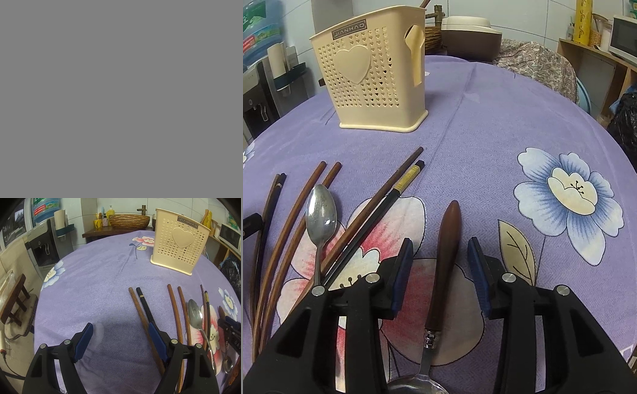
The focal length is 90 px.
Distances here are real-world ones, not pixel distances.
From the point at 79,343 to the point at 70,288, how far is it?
13.6 centimetres

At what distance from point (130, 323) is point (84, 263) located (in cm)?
20.6

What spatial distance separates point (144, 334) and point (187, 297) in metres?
0.126

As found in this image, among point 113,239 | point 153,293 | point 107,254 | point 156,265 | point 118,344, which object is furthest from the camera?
point 113,239

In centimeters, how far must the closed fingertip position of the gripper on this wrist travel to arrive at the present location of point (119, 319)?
0.6

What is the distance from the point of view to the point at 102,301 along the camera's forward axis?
15.3 centimetres

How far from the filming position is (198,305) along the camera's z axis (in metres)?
0.144

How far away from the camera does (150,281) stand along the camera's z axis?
18.4 cm

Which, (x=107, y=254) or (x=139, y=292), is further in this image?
(x=107, y=254)

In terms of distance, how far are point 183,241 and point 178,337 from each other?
0.667 ft

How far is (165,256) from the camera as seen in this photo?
20.0 cm

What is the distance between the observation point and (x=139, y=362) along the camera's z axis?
3.75 inches

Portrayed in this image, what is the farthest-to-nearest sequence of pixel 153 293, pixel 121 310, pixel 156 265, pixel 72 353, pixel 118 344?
pixel 156 265 > pixel 153 293 > pixel 121 310 > pixel 118 344 > pixel 72 353

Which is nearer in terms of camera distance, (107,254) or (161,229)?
(161,229)

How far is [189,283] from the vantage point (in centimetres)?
18.5

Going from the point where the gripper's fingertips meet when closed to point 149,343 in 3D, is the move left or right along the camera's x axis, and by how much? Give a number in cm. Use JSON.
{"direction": "right", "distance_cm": 3.9}

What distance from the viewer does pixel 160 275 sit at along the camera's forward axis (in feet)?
0.645

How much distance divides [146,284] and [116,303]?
0.072 m

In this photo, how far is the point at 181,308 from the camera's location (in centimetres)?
14.3

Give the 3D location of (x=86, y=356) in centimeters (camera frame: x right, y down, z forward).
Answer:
(-4.6, 7.6, 9.8)

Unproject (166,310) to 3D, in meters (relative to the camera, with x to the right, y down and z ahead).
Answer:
(0.077, 0.019, 0.141)

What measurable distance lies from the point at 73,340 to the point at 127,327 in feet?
0.249

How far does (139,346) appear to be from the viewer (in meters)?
0.108

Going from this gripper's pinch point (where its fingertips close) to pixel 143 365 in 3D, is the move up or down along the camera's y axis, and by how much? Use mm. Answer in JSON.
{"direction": "down", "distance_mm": 49}

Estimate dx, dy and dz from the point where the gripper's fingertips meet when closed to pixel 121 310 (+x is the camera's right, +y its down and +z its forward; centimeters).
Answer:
(0.0, -1.7, 1.2)

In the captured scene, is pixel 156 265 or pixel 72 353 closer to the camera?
pixel 72 353

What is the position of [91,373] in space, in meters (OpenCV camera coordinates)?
(-0.037, 0.094, 0.084)
